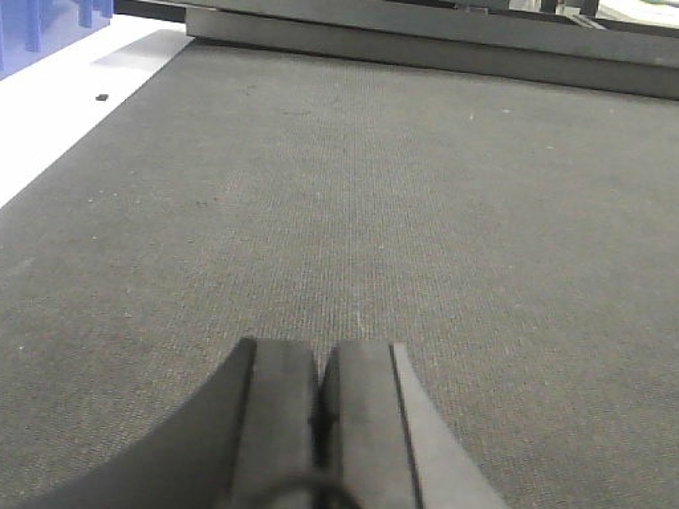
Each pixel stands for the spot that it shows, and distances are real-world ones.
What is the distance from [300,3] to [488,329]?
84.5 centimetres

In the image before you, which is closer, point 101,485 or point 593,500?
point 101,485

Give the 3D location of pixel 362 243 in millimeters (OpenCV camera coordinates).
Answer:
(16, -8, 462)

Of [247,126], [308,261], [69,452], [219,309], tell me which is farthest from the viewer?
[247,126]

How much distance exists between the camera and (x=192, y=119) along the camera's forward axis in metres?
0.680

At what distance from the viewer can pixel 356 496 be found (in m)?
0.078

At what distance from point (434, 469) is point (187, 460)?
3.0 centimetres

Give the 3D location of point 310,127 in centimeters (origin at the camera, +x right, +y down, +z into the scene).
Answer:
(-3.1, -13.6, 69.8)

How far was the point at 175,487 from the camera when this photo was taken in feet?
0.232

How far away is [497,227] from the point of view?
0.514 metres

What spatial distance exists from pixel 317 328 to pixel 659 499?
0.558 ft

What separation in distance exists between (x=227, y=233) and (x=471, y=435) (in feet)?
0.735

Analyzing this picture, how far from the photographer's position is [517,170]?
638 mm

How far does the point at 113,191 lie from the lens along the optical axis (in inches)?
19.52

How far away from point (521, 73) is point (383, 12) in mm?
252

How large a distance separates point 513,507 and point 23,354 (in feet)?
0.769

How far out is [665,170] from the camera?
0.699m

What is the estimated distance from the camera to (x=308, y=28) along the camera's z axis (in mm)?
1080

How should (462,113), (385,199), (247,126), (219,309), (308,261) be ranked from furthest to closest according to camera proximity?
(462,113), (247,126), (385,199), (308,261), (219,309)

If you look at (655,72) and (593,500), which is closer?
(593,500)

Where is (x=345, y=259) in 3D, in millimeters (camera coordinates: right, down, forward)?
(4, 3, 439)

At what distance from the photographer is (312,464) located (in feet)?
0.276

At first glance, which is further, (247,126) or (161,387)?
(247,126)
